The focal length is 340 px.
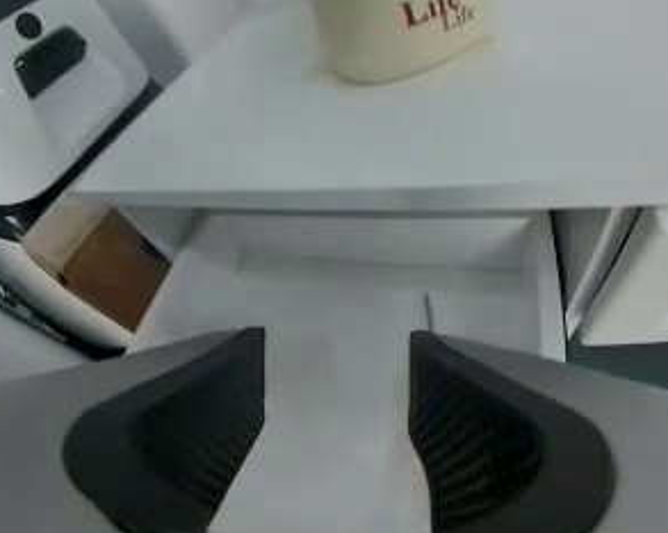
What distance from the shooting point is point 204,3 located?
0.606 meters

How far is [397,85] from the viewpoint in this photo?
186 millimetres

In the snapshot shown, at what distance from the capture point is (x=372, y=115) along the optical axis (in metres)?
0.179

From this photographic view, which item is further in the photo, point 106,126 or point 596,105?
point 106,126

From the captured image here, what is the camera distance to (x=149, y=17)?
672mm

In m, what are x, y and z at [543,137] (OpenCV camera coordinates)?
(0.096, -0.054, 0.134)

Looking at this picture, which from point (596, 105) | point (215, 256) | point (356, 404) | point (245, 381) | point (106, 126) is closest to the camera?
point (245, 381)

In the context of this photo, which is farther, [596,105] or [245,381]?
[596,105]

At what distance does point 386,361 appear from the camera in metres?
0.331

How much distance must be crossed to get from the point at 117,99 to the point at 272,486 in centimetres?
72.8

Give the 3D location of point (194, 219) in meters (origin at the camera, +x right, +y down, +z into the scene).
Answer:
(-0.155, -0.048, 0.370)

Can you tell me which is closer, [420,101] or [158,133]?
[420,101]

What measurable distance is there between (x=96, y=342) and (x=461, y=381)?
989 mm

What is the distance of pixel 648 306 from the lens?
0.169m

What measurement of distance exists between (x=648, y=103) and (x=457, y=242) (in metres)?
0.189

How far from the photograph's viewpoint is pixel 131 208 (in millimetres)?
302

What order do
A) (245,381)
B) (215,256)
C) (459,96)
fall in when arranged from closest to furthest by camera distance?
(245,381), (459,96), (215,256)

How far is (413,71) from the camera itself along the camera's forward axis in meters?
0.180

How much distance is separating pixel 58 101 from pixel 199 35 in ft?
1.276

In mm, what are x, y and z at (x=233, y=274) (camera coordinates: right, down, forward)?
(-121, 12, 417)

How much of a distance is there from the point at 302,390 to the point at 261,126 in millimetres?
249

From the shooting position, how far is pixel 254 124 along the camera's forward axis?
21.5cm

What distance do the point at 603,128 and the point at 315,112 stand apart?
16.0cm
